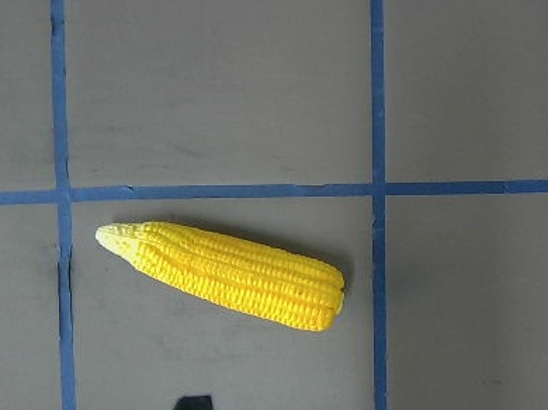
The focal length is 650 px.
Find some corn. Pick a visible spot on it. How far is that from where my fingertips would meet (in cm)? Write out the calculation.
Where the fingertips would meet: pixel (406, 408), depth ≈ 16.0 cm
Corn: pixel (294, 291), depth ≈ 45.2 cm
Ahead = object depth − fingertip depth = 45.2 − 16.0 = 29.2 cm
Right of the fingertips ≈ -5.7 cm
Down from the fingertips ≈ 2.5 cm
Total distance = √(ahead² + right² + down²) = √(29.2² + (-5.7)² + 2.5²) = 29.9 cm
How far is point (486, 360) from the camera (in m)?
0.50
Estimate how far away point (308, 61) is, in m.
0.49
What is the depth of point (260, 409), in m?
0.50
